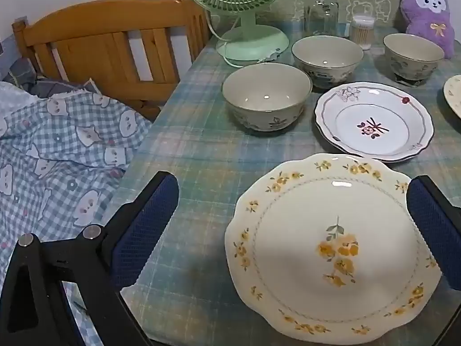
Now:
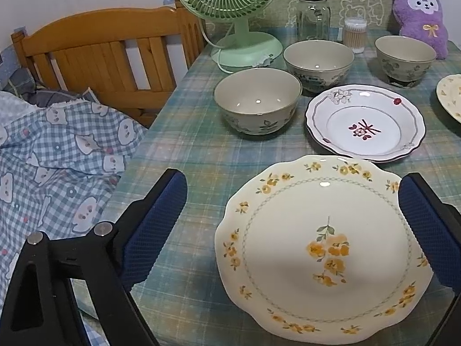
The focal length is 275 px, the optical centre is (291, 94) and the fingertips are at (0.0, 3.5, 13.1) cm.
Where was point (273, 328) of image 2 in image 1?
[285, 329]
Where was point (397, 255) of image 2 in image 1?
[406, 256]
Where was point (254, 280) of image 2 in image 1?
[264, 280]
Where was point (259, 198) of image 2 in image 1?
[269, 197]
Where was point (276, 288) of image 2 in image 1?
[286, 288]
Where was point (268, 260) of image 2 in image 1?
[278, 260]
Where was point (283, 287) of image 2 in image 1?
[292, 287]
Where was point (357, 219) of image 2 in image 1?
[366, 219]
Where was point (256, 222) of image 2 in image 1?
[265, 221]
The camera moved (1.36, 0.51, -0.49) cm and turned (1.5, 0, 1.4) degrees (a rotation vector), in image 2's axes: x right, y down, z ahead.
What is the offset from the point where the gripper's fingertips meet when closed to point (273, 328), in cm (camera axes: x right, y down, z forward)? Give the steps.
Match in image 1: (285, 329)
Lens distortion: too large to triangulate
Depth by eye ≈ 15.6 cm
Right of the camera ≈ -1.4 cm
Down from the camera ≈ 18.2 cm
Offset = (right, down, depth) - fingertips = (-1.4, 18.2, 15.6) - (0.0, 3.5, 13.1) = (-1.4, 14.7, 2.5) cm
Would closing now pinch that exact spot? no
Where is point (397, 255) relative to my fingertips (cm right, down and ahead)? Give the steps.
Match in image 1: (406, 256)
Lens distortion: too large to triangulate
Depth by eye ≈ 22.3 cm
Right of the camera ≈ 10.4 cm
Down from the camera ≈ 15.9 cm
Offset = (right, down, depth) - fingertips = (10.4, 15.9, 22.3) - (0.0, 3.5, 13.1) = (10.4, 12.4, 9.2) cm
Would closing now pinch that exact spot? no
